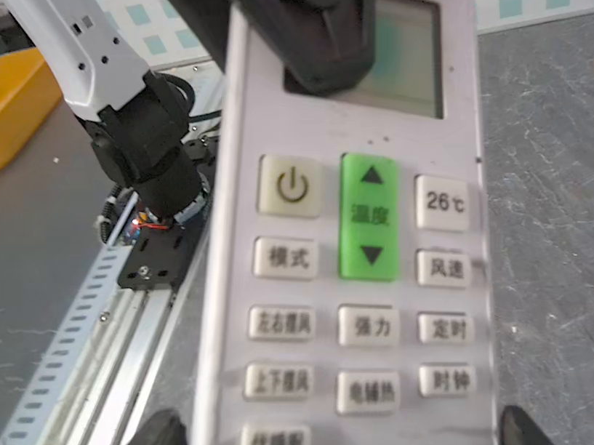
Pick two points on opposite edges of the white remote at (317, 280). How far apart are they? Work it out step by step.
Real size ~ 5.2 cm
Endpoints: (207, 280), (488, 280)
Apparent size = 488 - 207 = 281 px
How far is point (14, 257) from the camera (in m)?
0.559
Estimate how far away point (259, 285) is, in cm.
8.1
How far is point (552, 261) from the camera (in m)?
0.372
